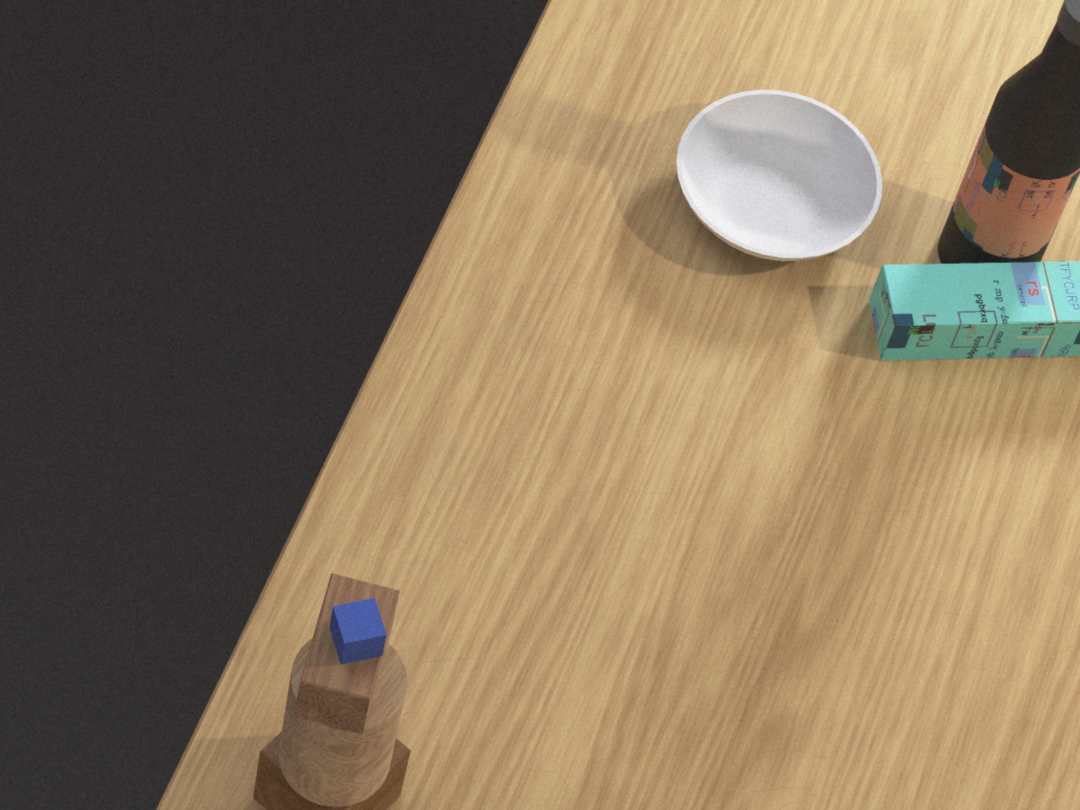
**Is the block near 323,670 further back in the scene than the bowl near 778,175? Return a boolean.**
false

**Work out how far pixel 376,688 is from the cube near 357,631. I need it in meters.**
about 0.06 m

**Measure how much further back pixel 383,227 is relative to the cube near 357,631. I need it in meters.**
about 1.52 m

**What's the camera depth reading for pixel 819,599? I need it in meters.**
about 1.90 m

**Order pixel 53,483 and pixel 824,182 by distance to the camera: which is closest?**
pixel 824,182

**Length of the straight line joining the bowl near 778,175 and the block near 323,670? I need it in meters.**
about 0.55 m

